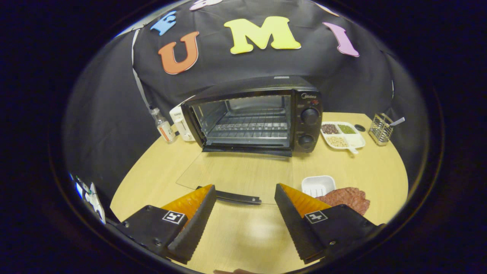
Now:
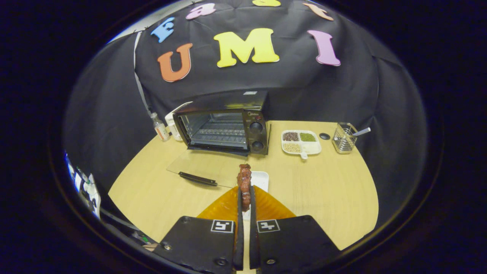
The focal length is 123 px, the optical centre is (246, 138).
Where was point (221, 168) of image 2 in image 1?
[256, 175]
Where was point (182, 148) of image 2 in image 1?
[195, 151]
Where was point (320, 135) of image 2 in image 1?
[355, 127]
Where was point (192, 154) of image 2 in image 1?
[209, 158]
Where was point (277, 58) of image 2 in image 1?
[298, 45]
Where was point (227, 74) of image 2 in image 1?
[243, 61]
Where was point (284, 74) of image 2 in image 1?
[309, 61]
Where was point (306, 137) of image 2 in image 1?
[345, 129]
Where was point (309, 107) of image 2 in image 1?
[335, 98]
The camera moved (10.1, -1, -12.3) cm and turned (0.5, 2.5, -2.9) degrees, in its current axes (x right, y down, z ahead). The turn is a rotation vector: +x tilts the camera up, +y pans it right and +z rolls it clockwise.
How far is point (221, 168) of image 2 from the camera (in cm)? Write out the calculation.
Match in image 1: (256, 175)
Lens distortion: too large to triangulate
Estimated depth: about 42.9 cm
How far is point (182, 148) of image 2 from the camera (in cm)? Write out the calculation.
Match in image 1: (195, 151)
Lens distortion: too large to triangulate
Estimated depth: about 55.5 cm
